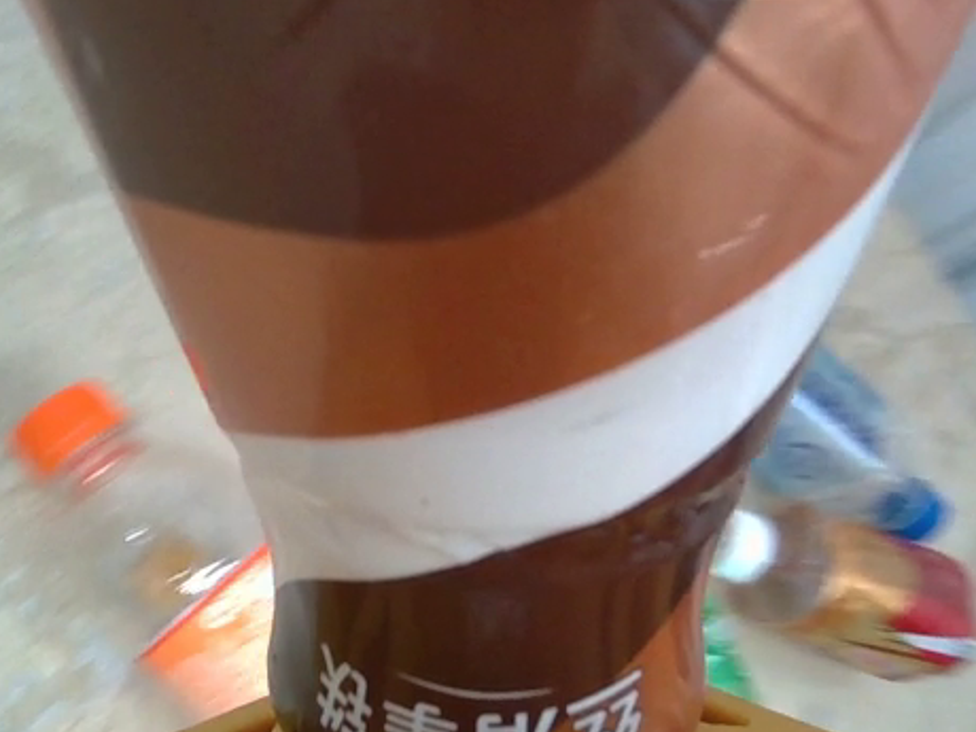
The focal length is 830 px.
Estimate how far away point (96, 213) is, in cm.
30.5
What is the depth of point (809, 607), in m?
0.344
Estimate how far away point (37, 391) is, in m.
0.275
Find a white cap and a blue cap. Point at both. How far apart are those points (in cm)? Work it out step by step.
White cap: pixel (745, 552), depth ≈ 34.2 cm
Blue cap: pixel (911, 510), depth ≈ 40.7 cm
Gap in the image plane ≈ 10.5 cm
Depth gap = 40.7 - 34.2 = 6.5 cm
Total distance = √(gap in the image plane² + depth gap²) = √(10.5² + 6.5²) = 12.3 cm
